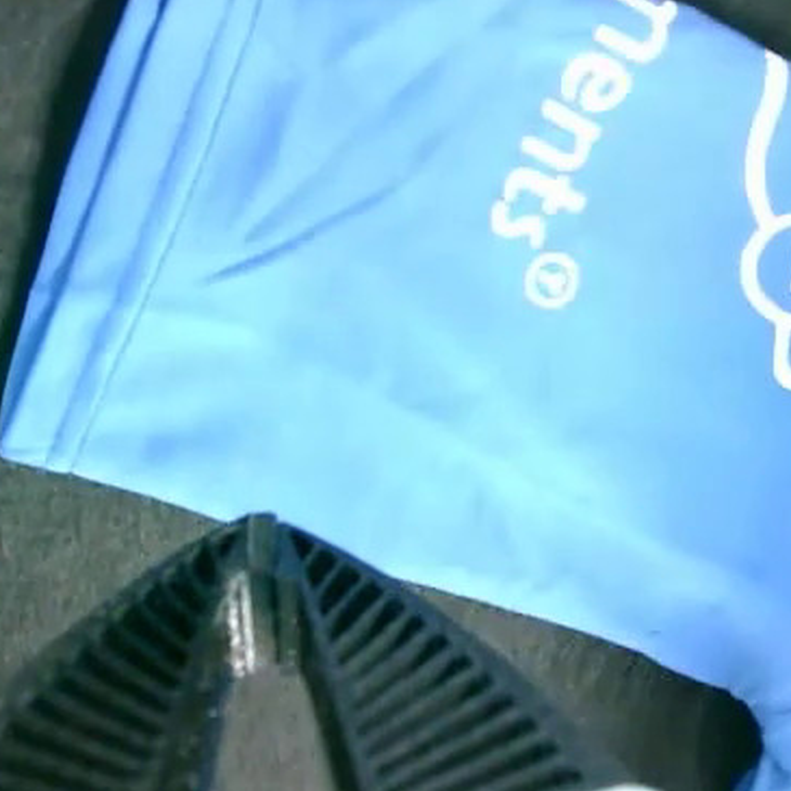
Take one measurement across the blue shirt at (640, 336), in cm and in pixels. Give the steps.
True span ~ 14.4 cm
Opposite edges: (494, 602), (790, 65)
Apparent span = sqrt((790 - 494)**2 + (602 - 65)**2) = 613 px
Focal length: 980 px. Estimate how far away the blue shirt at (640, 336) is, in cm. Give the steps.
Distance from the camera = focal length * true span / apparent span = 980 * 14.4 / 613 = 23.0 cm
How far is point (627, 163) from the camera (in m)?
0.231
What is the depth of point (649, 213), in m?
0.234
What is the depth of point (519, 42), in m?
0.225
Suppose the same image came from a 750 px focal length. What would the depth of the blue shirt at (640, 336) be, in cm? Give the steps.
Distance from the camera = focal length * true span / apparent span = 750 * 14.4 / 613 = 17.6 cm
